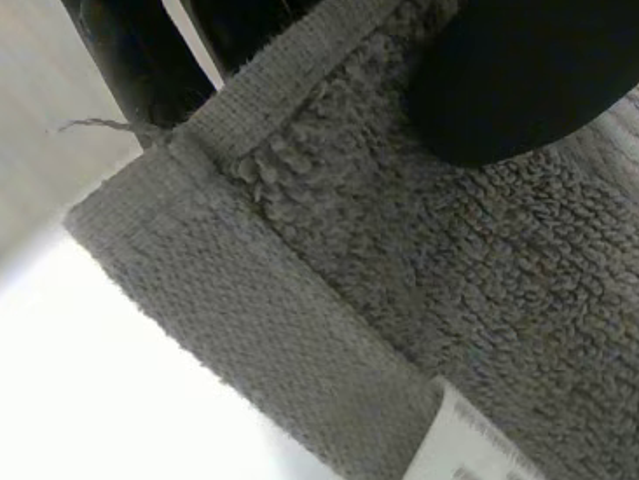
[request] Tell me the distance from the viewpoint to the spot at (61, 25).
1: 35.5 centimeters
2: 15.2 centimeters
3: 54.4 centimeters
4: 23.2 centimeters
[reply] 3
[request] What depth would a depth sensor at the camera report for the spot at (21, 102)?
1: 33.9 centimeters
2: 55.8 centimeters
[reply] 2
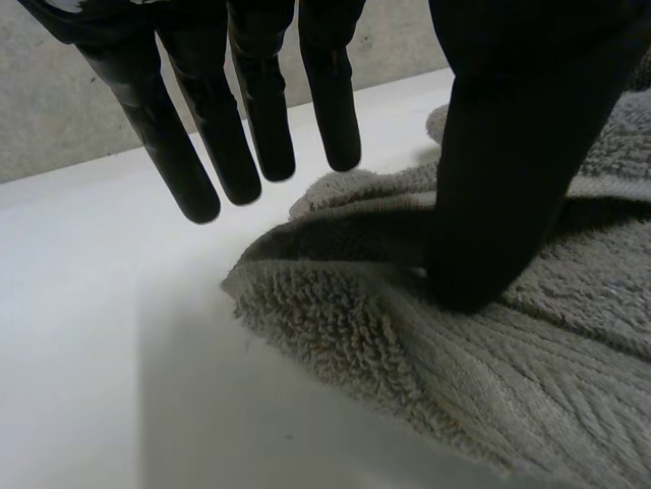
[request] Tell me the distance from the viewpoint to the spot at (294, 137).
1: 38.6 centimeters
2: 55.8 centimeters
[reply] 2
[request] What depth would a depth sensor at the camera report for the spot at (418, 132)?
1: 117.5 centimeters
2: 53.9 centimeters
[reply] 2
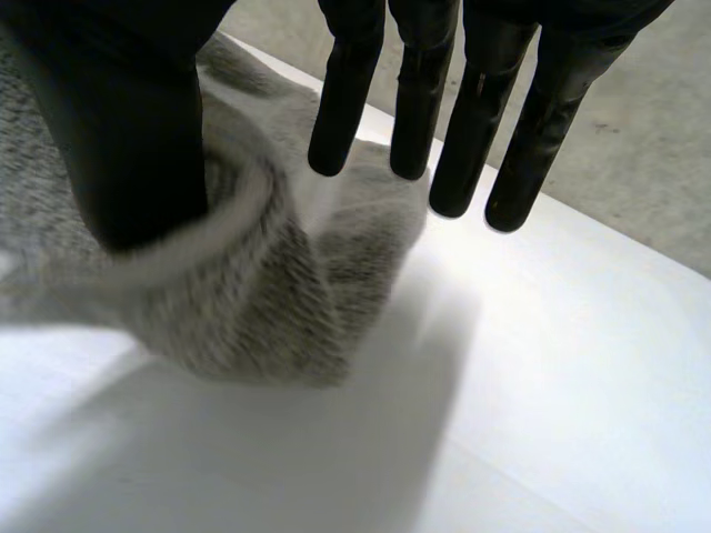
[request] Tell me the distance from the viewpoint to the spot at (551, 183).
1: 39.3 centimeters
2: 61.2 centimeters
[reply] 2
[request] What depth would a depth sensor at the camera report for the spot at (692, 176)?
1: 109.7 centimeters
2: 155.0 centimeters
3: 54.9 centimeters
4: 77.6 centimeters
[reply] 3
